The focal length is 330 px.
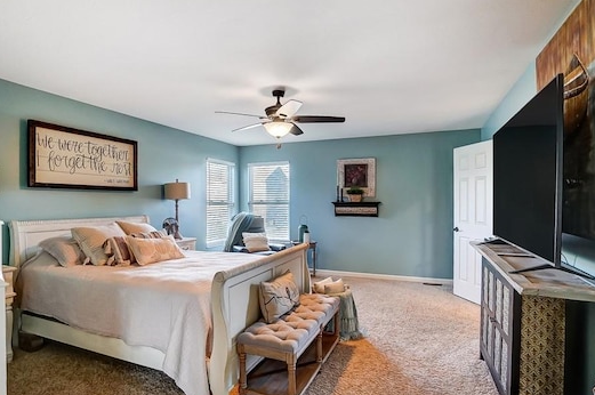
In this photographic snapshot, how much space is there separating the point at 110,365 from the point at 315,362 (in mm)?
1699

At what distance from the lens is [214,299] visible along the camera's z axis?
78.3 inches

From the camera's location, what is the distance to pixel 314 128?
5.07 metres

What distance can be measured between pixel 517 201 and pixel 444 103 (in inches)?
81.8

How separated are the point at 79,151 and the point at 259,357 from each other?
9.73 feet

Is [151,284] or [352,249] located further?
[352,249]

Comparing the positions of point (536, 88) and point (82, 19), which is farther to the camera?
point (536, 88)

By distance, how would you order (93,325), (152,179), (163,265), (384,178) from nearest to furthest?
(93,325) → (163,265) → (152,179) → (384,178)

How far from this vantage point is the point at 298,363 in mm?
2495

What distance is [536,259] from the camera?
2171mm

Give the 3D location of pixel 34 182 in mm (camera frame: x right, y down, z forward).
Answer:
(-2587, -150, 3125)

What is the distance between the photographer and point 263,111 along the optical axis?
13.4 feet

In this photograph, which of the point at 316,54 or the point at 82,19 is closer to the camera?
the point at 82,19

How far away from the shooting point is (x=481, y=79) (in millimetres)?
3094

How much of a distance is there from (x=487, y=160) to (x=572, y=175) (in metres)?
2.62

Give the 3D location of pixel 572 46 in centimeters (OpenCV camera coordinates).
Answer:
(155, -85, 190)

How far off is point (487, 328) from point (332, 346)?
47.7 inches

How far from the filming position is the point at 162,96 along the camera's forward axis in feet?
11.4

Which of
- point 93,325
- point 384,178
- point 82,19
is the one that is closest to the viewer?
point 82,19

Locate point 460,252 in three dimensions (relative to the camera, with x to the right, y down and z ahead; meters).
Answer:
(2.34, 0.80, 4.72)

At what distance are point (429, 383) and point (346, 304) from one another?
952 mm

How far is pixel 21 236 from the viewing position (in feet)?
9.71

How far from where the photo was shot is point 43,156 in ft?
10.5
